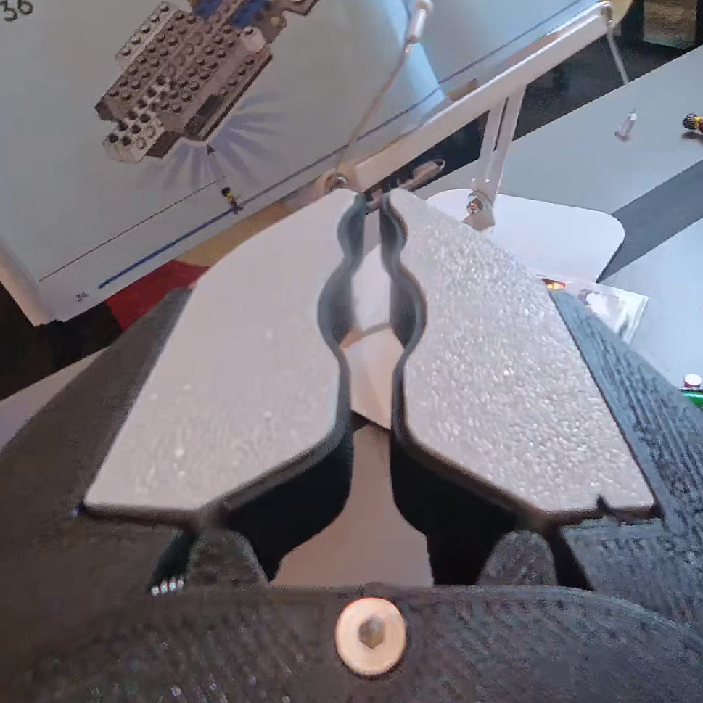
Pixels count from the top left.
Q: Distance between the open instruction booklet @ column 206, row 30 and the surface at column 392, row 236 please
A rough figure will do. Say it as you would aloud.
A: five inches
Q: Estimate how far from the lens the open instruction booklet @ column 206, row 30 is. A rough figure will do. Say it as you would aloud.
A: eight inches
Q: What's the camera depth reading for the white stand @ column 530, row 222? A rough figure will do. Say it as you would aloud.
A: seventeen inches
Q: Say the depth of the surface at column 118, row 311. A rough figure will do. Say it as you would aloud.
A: sixty inches
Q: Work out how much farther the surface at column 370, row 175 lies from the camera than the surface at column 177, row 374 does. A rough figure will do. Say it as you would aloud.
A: six inches
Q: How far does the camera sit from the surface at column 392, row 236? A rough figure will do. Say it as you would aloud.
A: four inches
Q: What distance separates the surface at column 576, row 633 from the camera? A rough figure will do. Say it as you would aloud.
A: two inches
